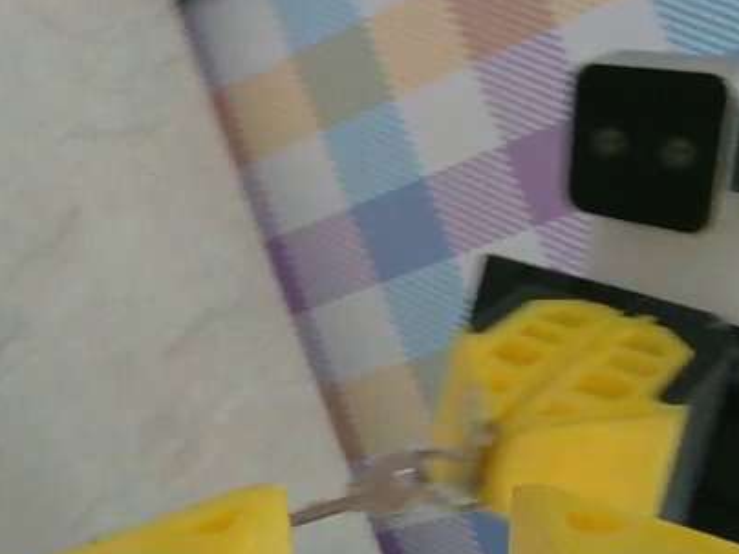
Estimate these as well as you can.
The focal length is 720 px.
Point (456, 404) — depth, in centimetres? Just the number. 14
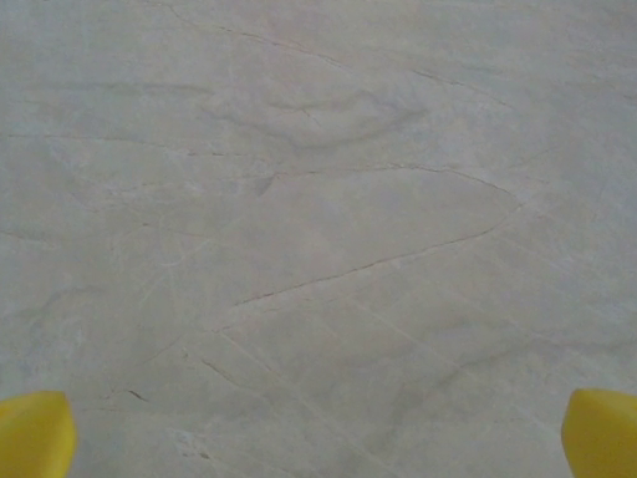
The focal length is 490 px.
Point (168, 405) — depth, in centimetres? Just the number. 14
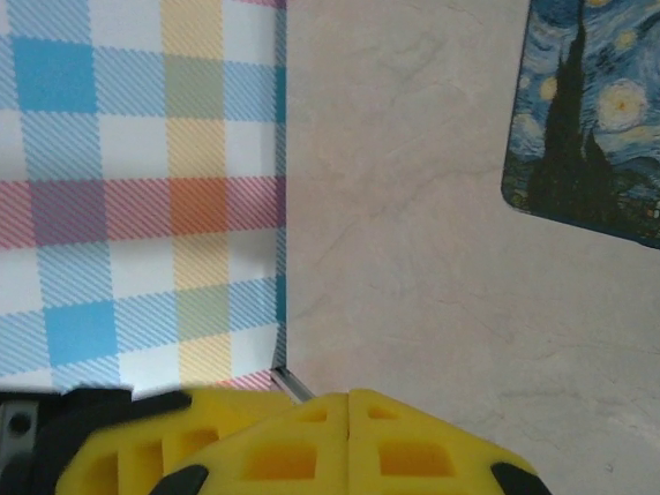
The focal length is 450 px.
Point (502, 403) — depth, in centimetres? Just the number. 38
